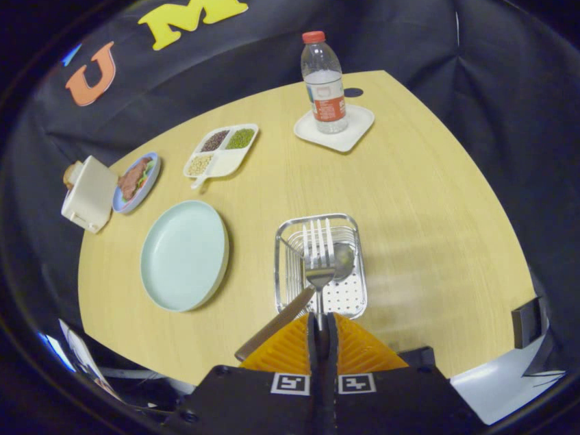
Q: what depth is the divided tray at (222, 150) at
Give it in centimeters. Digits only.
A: 44.4
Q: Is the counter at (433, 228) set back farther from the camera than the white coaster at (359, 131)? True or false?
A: False
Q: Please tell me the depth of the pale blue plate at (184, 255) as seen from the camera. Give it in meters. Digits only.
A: 0.348
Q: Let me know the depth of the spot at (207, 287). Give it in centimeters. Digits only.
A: 30.1
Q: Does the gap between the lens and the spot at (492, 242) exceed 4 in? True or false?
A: True
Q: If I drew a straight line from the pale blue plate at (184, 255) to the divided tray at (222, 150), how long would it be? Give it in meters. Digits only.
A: 0.258
